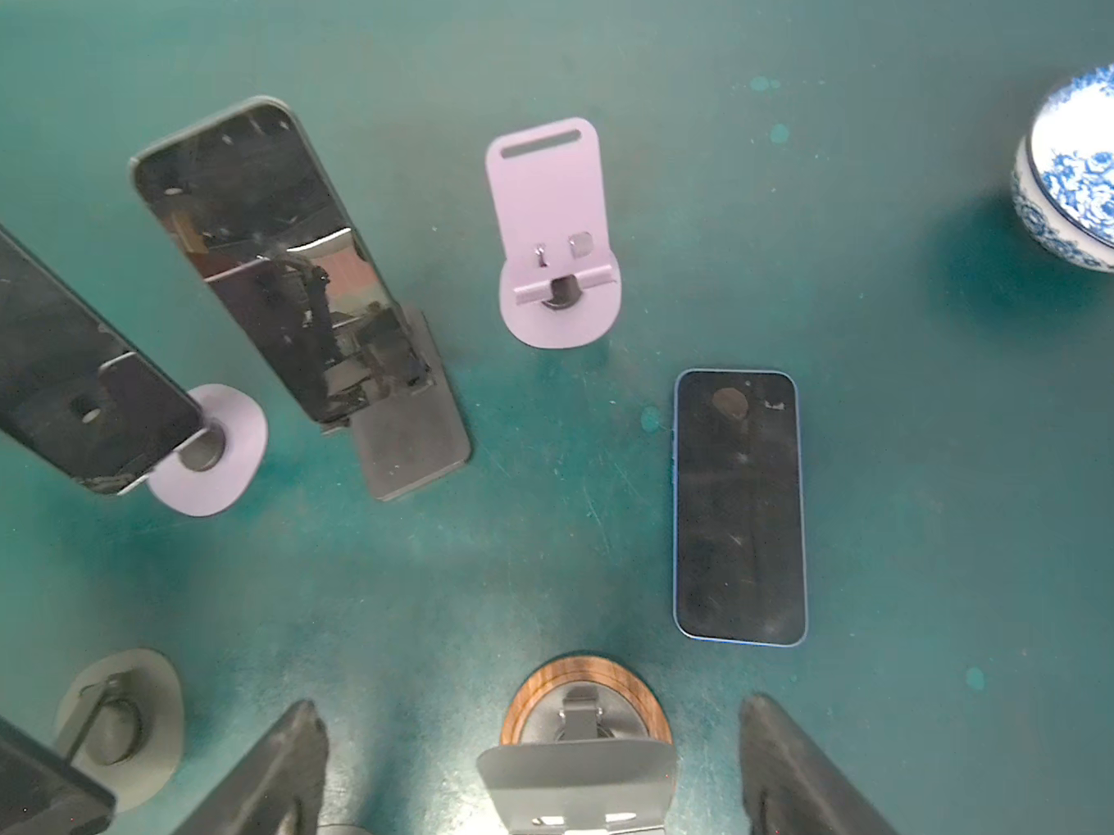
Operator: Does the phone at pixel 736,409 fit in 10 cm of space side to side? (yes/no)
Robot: yes
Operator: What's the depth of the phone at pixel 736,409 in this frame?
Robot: approximately 13.1 in
